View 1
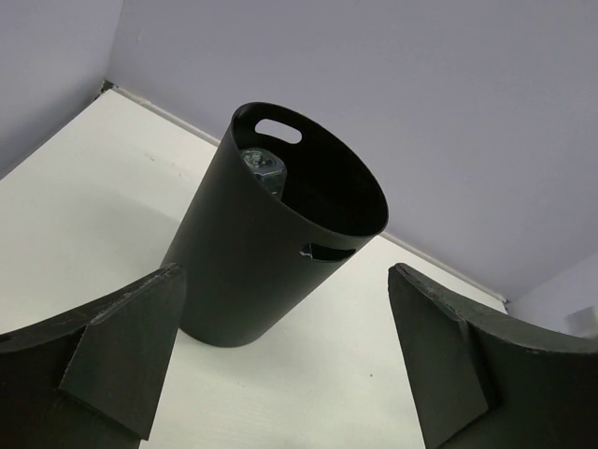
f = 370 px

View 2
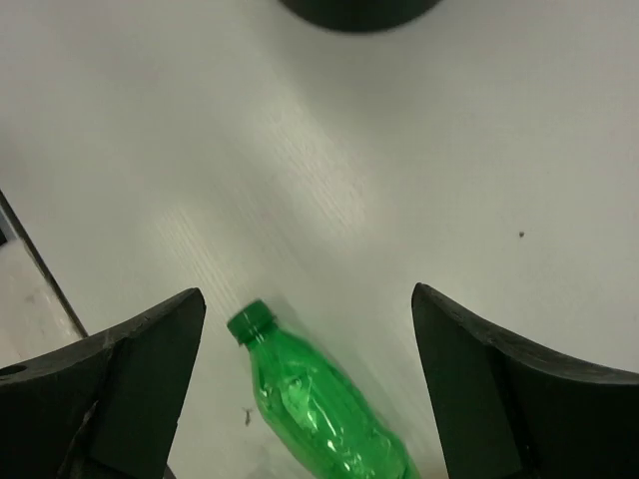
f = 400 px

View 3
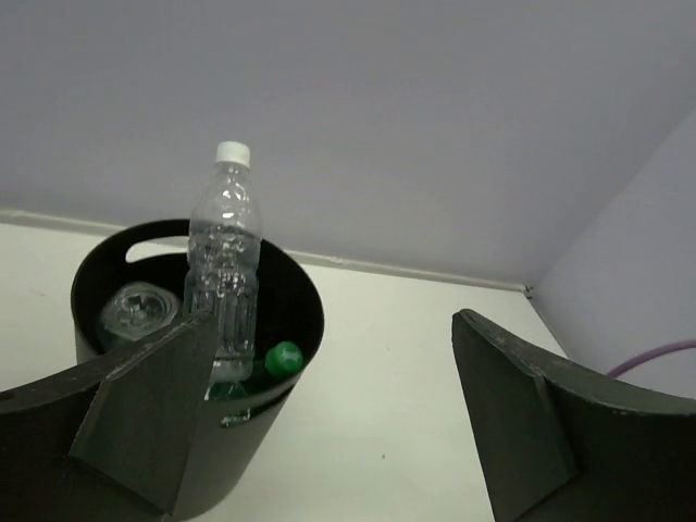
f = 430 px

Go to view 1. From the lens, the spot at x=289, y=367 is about 50.0 cm away.
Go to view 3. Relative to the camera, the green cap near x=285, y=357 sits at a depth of 36.9 cm.
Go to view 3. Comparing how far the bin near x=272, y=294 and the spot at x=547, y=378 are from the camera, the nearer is the spot at x=547, y=378.
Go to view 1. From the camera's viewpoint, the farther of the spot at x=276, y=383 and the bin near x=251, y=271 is the spot at x=276, y=383.
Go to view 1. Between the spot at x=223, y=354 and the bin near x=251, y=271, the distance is 15.9 cm.
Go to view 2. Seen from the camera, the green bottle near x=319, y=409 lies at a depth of 24.6 cm.
